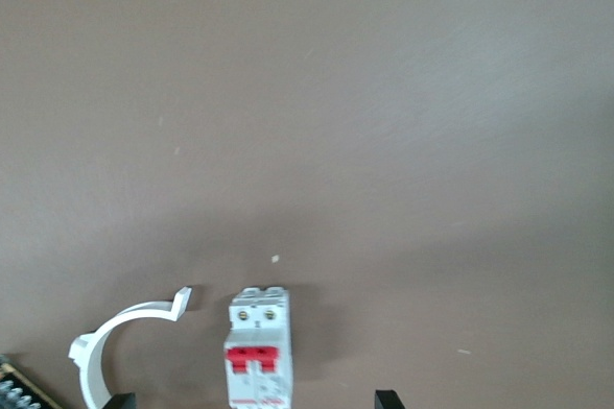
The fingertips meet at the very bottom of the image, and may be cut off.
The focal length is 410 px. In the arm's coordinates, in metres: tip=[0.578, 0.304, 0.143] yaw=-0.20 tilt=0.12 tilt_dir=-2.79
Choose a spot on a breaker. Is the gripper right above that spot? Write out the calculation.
Breaker: pixel (257, 344)
Where the gripper would land: (280, 315)
Offset right in the picture ≈ -0.012 m
Offset up in the picture ≈ -0.012 m
Picture right, in the arm's axes = (cos(yaw), sin(yaw)) = (cos(-0.20), sin(-0.20)) = (0.980, -0.199)
Picture up, in the arm's axes = (-sin(yaw), cos(yaw)) = (0.199, 0.980)
Move = offset right × picture right + offset up × picture up = -0.012 × (0.980, -0.199) + (-0.012) × (0.199, 0.980) = (-0.014, -0.009) m
New position = tip + move = (0.578, 0.304) + (-0.014, -0.009) = (0.564, 0.295) m
Distance to move = √((-0.014)² + (-0.009)²) = 0.017 m
Lined up (within 0.02 m)? 0.017 < 0.02, so yes
